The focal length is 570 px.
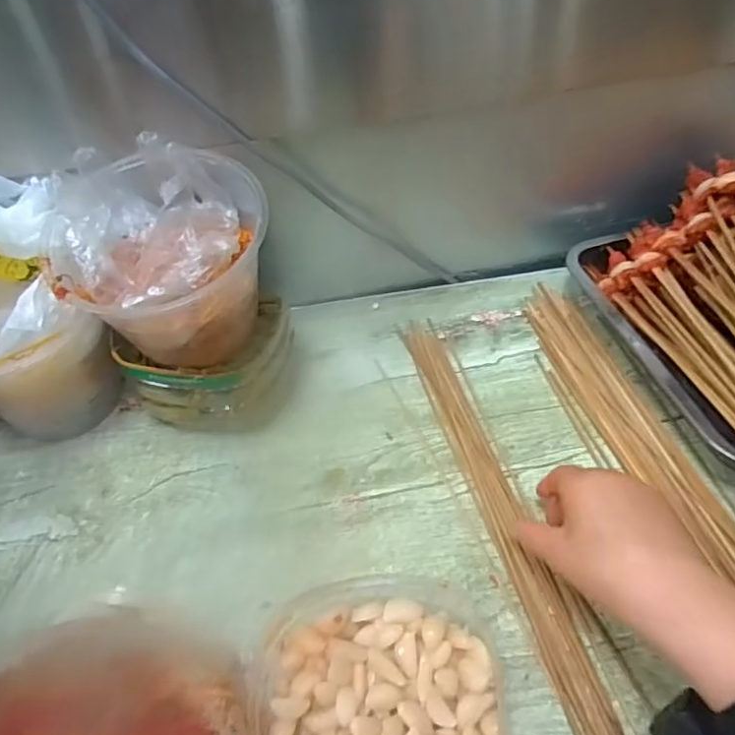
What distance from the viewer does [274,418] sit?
1.782ft

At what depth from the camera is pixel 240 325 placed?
1.589 feet

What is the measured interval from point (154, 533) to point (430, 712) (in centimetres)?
25.8

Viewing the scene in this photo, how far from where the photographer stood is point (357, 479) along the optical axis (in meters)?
0.494

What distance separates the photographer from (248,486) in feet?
1.621

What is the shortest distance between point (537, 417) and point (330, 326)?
9.21 inches

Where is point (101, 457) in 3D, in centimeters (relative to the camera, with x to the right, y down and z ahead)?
(-25.0, 8.4, 51.7)

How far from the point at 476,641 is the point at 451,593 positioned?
0.203ft

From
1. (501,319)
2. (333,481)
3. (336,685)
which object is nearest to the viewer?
(336,685)

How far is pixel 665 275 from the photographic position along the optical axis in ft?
1.861

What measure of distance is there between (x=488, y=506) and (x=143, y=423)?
12.93 inches

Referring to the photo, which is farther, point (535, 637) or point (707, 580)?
point (535, 637)

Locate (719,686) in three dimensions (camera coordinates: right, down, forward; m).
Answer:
(0.169, 0.154, 0.285)

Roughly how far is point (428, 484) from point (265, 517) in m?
0.141

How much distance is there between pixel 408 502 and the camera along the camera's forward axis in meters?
0.476

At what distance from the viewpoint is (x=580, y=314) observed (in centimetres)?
61.0

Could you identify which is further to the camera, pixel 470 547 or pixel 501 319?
pixel 501 319

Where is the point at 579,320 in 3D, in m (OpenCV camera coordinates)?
(0.215, -0.048, 0.603)

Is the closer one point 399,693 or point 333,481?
point 399,693

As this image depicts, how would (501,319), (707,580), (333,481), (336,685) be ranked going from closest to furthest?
(707,580)
(336,685)
(333,481)
(501,319)

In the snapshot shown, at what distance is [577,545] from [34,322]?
16.02 inches

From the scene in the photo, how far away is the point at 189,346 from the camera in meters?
0.460

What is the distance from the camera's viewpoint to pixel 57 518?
47.5cm
